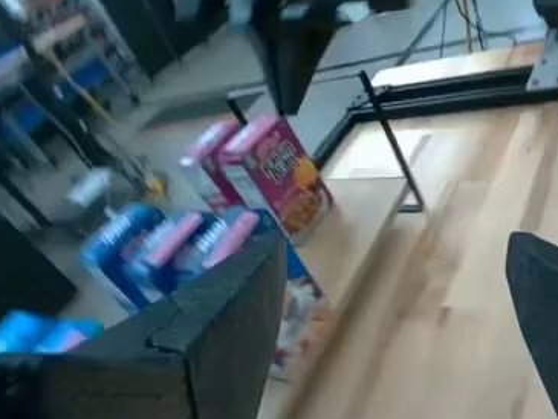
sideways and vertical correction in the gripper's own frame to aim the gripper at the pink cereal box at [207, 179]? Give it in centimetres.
Left: 16.3cm; down: 13.3cm.
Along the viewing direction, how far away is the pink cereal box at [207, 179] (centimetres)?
About 51.5cm.
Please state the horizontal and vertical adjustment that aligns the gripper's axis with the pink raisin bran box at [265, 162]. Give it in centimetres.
Left: 9.7cm; down: 10.7cm.
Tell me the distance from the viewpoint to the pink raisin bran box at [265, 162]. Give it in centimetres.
About 48.6cm.
